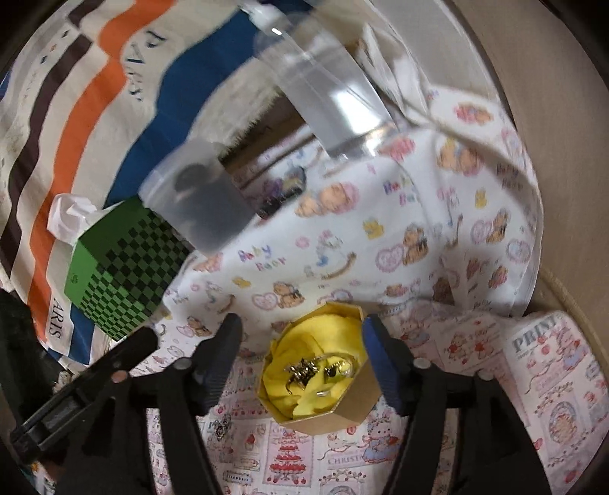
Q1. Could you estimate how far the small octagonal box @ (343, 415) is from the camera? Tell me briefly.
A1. The distance from the camera to the small octagonal box @ (343, 415) is 13.4 centimetres.

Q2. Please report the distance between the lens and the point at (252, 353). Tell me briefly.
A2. The z-distance from the camera to the point at (252, 353) is 29.2 centimetres.

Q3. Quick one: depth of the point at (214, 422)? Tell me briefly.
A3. The distance from the camera to the point at (214, 422) is 23.2 centimetres.

